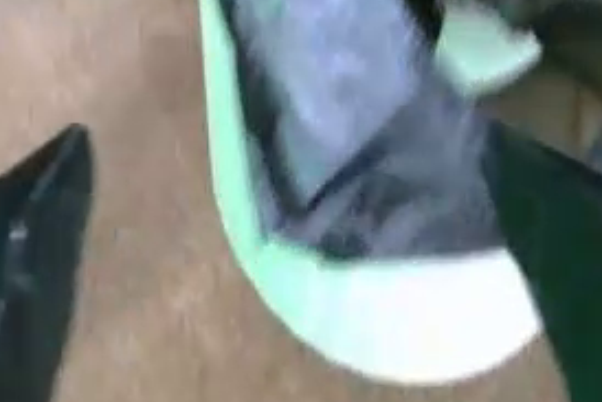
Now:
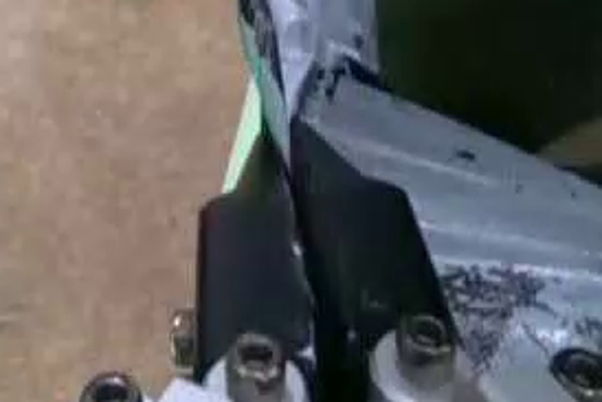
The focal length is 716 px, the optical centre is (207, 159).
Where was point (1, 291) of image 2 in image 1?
[138, 260]
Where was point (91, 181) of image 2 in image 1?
[200, 154]
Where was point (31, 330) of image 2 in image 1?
[164, 286]
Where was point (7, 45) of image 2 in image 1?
[123, 56]
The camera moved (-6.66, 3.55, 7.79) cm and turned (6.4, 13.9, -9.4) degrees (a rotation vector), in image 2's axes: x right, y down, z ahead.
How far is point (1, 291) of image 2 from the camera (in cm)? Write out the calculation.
Match in image 1: (138, 260)
Lens distortion: small, but non-square pixels can throw off triangulation
Depth: about 38.6 cm
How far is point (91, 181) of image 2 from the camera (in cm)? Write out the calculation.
Match in image 1: (200, 154)
Lens distortion: small
With the camera's turn undone = (200, 154) rotated by (-6.4, -13.9, 9.4) degrees = (17, 220)
Parallax in x = 17 - 91 = -74 px
Pixels from centre = 17 - 207 = -190 px
Depth = (focal length * move right - pixels from centre * move ahead) / parallax = (716 * (-6.66) - (-190) * 7.79) / (-74) = (-4768.56 - (-1480.1)) / (-74) = -3288.46 / (-74) = 44.4 cm
